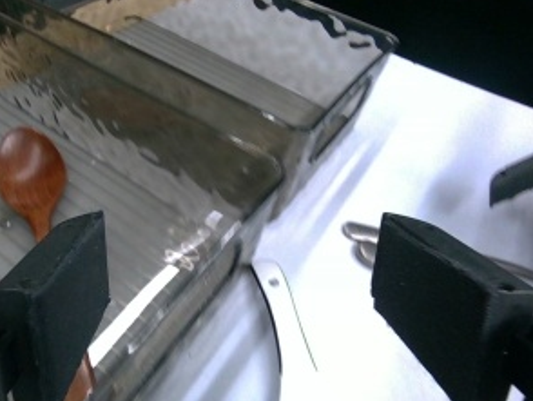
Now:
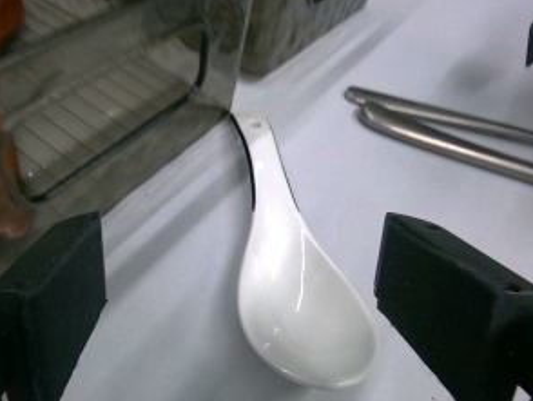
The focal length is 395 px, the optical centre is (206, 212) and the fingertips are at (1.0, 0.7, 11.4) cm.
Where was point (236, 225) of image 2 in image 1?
[266, 384]
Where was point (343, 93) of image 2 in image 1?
[341, 228]
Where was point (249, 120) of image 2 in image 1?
[268, 277]
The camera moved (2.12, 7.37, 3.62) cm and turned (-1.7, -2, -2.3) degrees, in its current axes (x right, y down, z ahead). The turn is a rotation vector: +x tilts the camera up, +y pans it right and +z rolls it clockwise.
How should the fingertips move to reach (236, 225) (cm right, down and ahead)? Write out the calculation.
Match in image 1: (266, 384)
Lens distortion: small
Corrected for the turn = (266, 384) rotated by (1.7, 2, 2.3) degrees = (273, 374)
Disparity in y = 374 - 225 = 149 px
Pixels from centre = 374 - 212 = 162 px
Depth = (focal length · move down - pixels from centre · move ahead) / disparity = (395 · 7.37 - 162 · 3.62) / 149 = (2911.15 - 586.44) / 149 = 2324.71 / 149 = 15.6 cm
Right of the camera = (x - centre x) · depth / focal length = (236 - 206) · 15.6 / 395 = 1.2 cm
Down from the camera = (y - centre y) · depth / focal length = (225 - 212) · 15.6 / 395 = 0.5 cm
From the fingertips = (right, down, depth) - fingertips = (1.2, 0.5, 15.6) - (1.0, 0.7, 11.4) = (0.2, -0.2, 4.2) cm
Is that point where the fingertips would close? no
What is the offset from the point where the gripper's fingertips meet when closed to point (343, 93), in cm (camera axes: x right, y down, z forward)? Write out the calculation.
Match in image 1: (341, 228)
Lens distortion: small
Corrected for the turn = (341, 228) rotated by (1.7, 2, 2.3) degrees = (356, 222)
Disparity in y = 222 - 93 = 129 px
Pixels from centre = 222 - 212 = 10 px
Depth = (focal length · move down - pixels from centre · move ahead) / disparity = (395 · 7.37 - 10 · 3.62) / 129 = (2911.15 - 36.2) / 129 = 2874.95 / 129 = 22.3 cm
Right of the camera = (x - centre x) · depth / focal length = (343 - 206) · 22.3 / 395 = 7.7 cm
Down from the camera = (y - centre y) · depth / focal length = (93 - 212) · 22.3 / 395 = -6.7 cm
From the fingertips = (right, down, depth) - fingertips = (7.7, -6.7, 22.3) - (1.0, 0.7, 11.4) = (6.7, -7.4, 10.9) cm
Is that point where the fingertips would close? no
